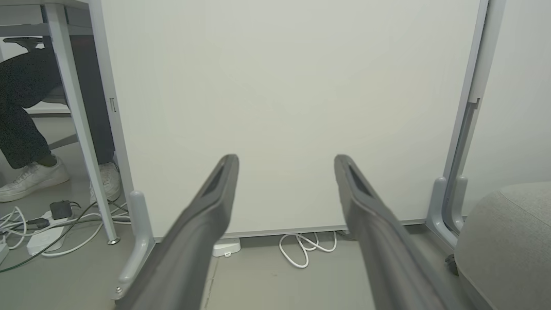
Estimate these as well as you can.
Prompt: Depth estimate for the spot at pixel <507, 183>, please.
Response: 821 mm.

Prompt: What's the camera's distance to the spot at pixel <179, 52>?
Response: 627 mm.

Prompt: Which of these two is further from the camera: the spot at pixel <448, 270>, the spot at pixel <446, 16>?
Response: The spot at pixel <448, 270>.

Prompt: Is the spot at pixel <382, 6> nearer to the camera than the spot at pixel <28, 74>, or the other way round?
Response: The spot at pixel <382, 6>.

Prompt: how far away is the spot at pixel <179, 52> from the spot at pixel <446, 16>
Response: 704 mm.

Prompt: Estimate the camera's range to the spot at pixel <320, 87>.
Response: 672 mm.

